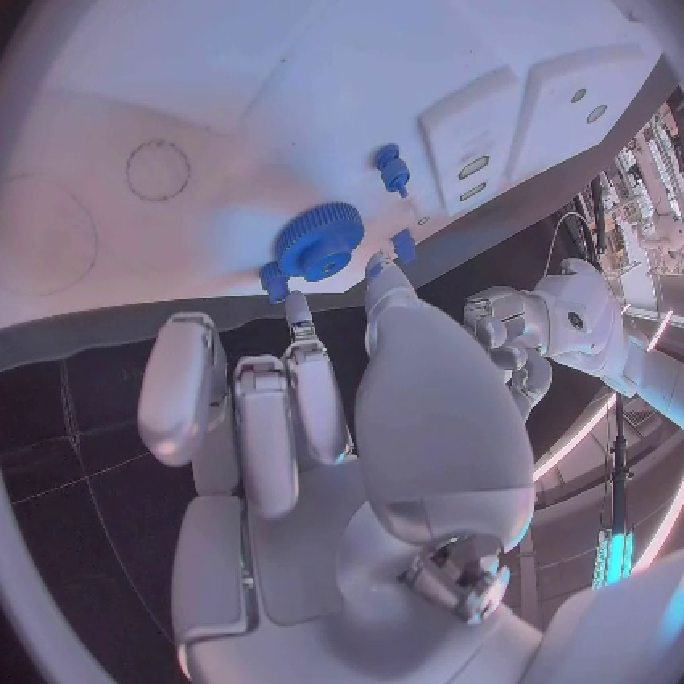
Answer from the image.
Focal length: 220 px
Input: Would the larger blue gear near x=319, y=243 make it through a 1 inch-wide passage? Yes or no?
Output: no
